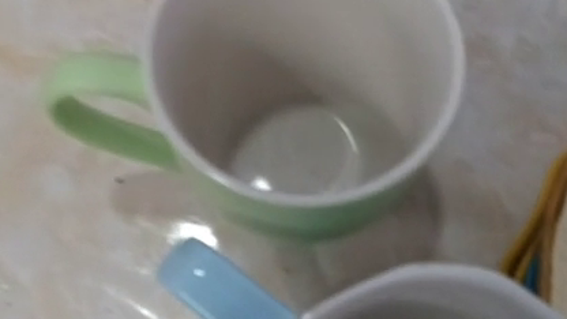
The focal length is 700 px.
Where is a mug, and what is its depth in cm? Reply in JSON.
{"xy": [300, 71], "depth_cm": 24.3}
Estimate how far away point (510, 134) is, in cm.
26.6
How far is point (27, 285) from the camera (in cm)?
26.4
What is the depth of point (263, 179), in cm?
26.8
